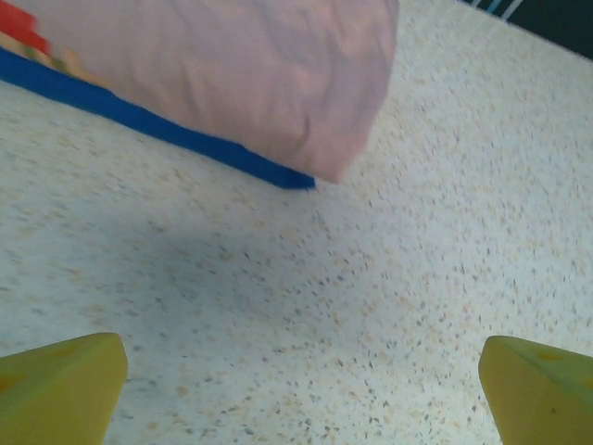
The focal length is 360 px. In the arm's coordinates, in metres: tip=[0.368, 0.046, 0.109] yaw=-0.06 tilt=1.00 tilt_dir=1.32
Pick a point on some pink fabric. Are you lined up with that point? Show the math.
Pink fabric: at (233, 75)
Where the gripper would land if it went straight down: (247, 382)
Error right in the picture ≈ -0.026 m
Error up in the picture ≈ 0.130 m
Picture right, in the arm's axes = (cos(yaw), sin(yaw)) = (cos(-0.06), sin(-0.06)) = (0.998, -0.060)
Picture up, in the arm's axes = (-sin(yaw), cos(yaw)) = (0.060, 0.998)
Move = error right × picture right + error up × picture up = -0.026 × (0.998, -0.060) + 0.130 × (0.060, 0.998) = (-0.018, 0.131) m
New position = tip + move = (0.368, 0.046) + (-0.018, 0.131) = (0.350, 0.177) m
Distance to move = √((-0.018)² + 0.131²) = 0.132 m
Lined up (within 0.02 m)? 0.132 ≥ 0.02, so no
